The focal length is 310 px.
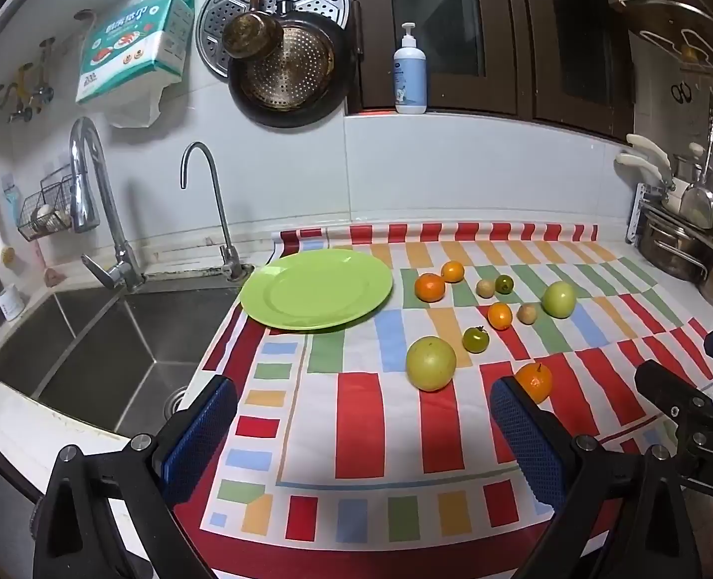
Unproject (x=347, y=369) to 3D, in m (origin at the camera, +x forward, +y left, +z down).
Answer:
(0.312, 0.010, 0.084)

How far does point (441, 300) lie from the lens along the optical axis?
41.2 cm

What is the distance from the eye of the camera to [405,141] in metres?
0.512

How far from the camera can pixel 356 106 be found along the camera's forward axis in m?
0.534

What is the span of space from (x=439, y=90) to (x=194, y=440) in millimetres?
664

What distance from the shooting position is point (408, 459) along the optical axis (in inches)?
8.59

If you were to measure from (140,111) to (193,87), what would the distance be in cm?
11.5

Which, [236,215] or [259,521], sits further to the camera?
[236,215]

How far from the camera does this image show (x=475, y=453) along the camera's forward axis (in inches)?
8.42

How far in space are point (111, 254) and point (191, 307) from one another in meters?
0.368

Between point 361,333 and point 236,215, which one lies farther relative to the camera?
point 236,215

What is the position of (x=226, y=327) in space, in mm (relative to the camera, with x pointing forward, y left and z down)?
(392, 178, 52)

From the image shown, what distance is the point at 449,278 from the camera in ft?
1.451

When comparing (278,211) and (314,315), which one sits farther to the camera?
(278,211)

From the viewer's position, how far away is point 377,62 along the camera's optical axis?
1.588ft

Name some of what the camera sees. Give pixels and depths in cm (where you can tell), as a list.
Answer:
- stem [539, 367]: 23.9 cm
- green plate [317, 291]: 44.6 cm
- steel sink [92, 350]

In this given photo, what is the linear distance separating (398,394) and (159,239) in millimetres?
641

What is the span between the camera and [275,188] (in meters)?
0.560
